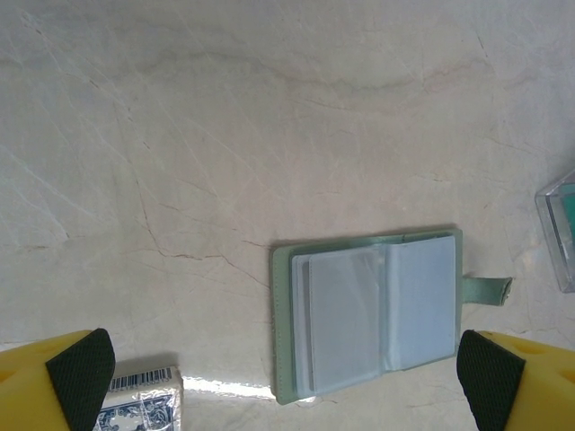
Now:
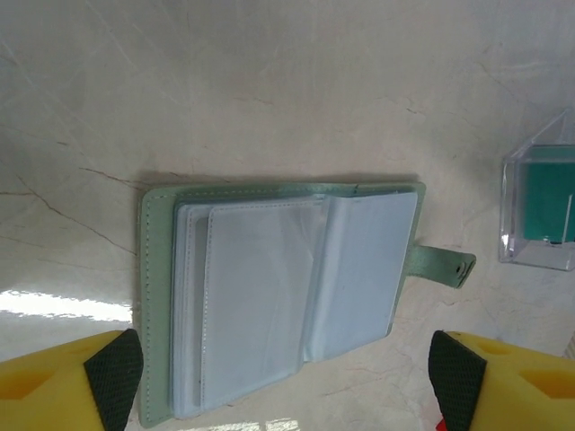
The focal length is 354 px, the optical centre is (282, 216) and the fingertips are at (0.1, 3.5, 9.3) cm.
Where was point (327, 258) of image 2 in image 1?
[390, 287]
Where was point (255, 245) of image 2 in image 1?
[338, 278]
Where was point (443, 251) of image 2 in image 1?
[489, 280]
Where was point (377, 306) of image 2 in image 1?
[440, 326]
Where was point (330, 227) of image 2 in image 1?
[388, 265]
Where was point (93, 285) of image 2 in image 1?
[249, 306]
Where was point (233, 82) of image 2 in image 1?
[314, 185]
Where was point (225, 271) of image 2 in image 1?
[322, 296]
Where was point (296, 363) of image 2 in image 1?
[378, 367]
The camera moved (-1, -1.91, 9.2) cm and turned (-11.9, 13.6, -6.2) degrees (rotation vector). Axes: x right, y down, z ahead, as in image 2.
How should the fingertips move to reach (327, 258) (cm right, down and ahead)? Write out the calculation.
In image 1: (390, 287)
Lens distortion: small
Corrected for the turn = (390, 287) rotated by (11.9, -13.6, 6.2) degrees = (298, 217)
Shift in y = 217 - 258 = -41 px
Pixels from centre = 217 - 216 = 1 px
Depth = (focal length · move down - pixels from centre · move ahead) / shift = (354 · (-1.91) - 1 · 9.2) / (-41) = (-676.14 - 9.2) / (-41) = -685.34 / (-41) = 16.7 cm
Right of the camera = (x - centre x) · depth / focal length = (327 - 282) · 16.7 / 354 = 2.1 cm
Down from the camera = (y - centre y) · depth / focal length = (258 - 216) · 16.7 / 354 = 2.0 cm
From the fingertips = (right, down, depth) - fingertips = (2.1, 2.0, 16.7) - (0.1, 3.5, 9.3) = (2.0, -1.5, 7.4) cm
Would closing now pinch that exact spot? no
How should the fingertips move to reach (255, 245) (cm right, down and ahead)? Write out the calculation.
In image 1: (338, 278)
Lens distortion: small
Corrected for the turn = (338, 278) rotated by (11.9, -13.6, 6.2) degrees = (250, 204)
Shift in y = 204 - 245 = -41 px
Pixels from centre = 204 - 216 = -12 px
Depth = (focal length · move down - pixels from centre · move ahead) / shift = (354 · (-1.91) - (-12) · 9.2) / (-41) = (-676.14 - (-110.4)) / (-41) = -565.74 / (-41) = 13.8 cm
Right of the camera = (x - centre x) · depth / focal length = (255 - 282) · 13.8 / 354 = -1.1 cm
Down from the camera = (y - centre y) · depth / focal length = (245 - 216) · 13.8 / 354 = 1.1 cm
From the fingertips = (right, down, depth) - fingertips = (-1.1, 1.1, 13.8) - (0.1, 3.5, 9.3) = (-1.2, -2.4, 4.5) cm
Would closing now pinch that exact spot? no
